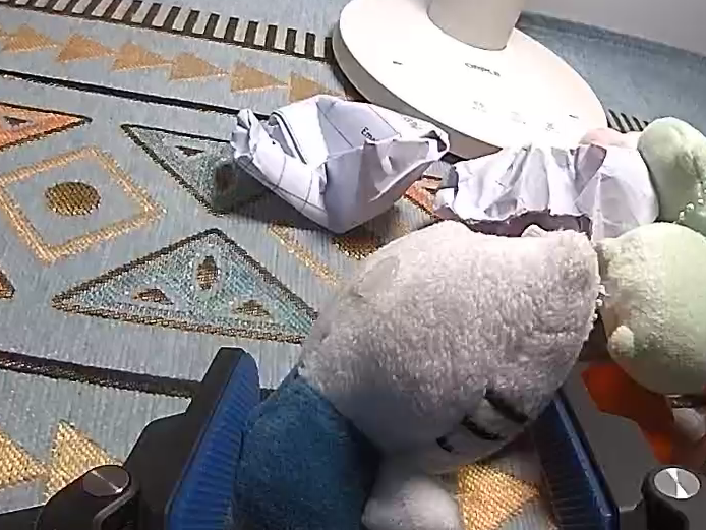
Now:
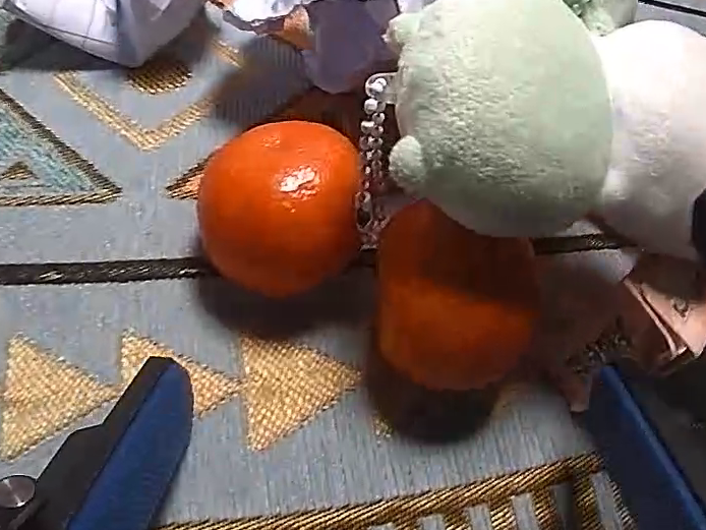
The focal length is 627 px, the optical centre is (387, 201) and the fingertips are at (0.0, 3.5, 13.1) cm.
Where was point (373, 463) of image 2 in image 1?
out of view
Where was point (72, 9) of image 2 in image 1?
[296, 174]
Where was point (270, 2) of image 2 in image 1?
[481, 207]
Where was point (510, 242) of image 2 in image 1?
[665, 395]
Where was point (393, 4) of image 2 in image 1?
[577, 222]
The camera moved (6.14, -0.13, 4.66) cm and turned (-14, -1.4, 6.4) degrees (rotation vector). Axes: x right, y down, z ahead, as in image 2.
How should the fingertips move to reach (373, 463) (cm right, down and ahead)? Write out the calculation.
Match in image 1: out of view, so can't triangulate
Depth by eye ≈ 12.4 cm
Right of the camera ≈ -0.3 cm
Down from the camera ≈ 5.5 cm
Offset = (right, down, depth) − fingertips = (-0.3, 5.5, 12.4) − (0.0, 3.5, 13.1) = (-0.3, 2.0, -0.7) cm
Would closing now pinch that exact spot? no
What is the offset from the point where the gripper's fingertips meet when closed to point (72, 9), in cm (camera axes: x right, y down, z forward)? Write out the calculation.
Match in image 1: (296, 174)
Lens distortion: too large to triangulate
Depth by eye ≈ 16.0 cm
Right of the camera ≈ -9.2 cm
Down from the camera ≈ -5.6 cm
Offset = (right, down, depth) − fingertips = (-9.2, -5.6, 16.0) − (0.0, 3.5, 13.1) = (-9.2, -9.1, 2.9) cm
Would closing now pinch that exact spot? no
